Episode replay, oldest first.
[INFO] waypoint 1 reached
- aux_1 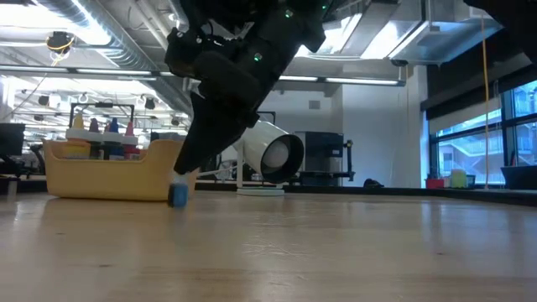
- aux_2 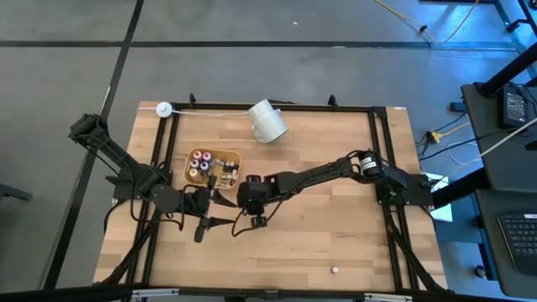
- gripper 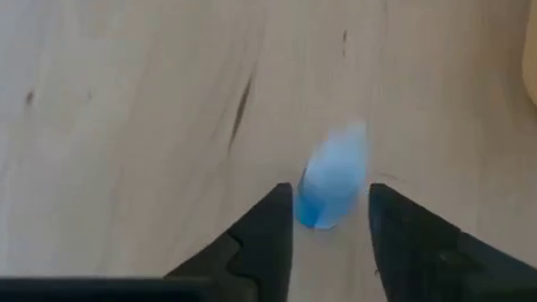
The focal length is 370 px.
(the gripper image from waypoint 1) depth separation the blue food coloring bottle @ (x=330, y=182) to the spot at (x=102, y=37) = 3.0 cm
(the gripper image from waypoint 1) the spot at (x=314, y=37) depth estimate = 14.6 cm
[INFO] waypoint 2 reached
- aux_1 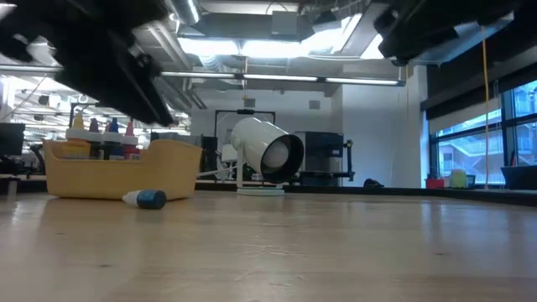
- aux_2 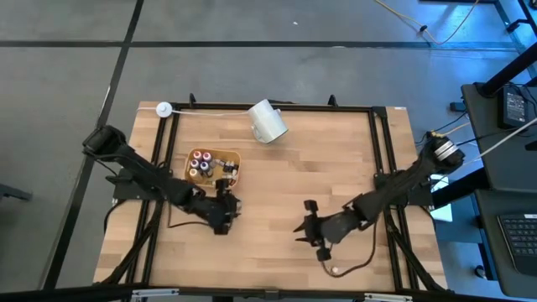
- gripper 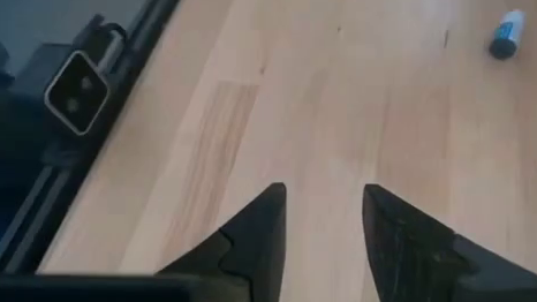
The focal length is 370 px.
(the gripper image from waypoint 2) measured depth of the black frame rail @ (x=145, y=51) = 30.4 cm
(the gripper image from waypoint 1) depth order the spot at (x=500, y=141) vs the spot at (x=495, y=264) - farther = the spot at (x=500, y=141)
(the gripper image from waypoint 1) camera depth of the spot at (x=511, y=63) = 14.0 cm
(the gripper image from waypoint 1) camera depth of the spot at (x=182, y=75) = 14.6 cm
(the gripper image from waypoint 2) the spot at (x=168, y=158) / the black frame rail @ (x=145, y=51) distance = 10.4 cm
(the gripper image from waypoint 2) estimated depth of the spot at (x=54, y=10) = 148.6 cm
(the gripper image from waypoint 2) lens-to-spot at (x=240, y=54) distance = 29.5 cm
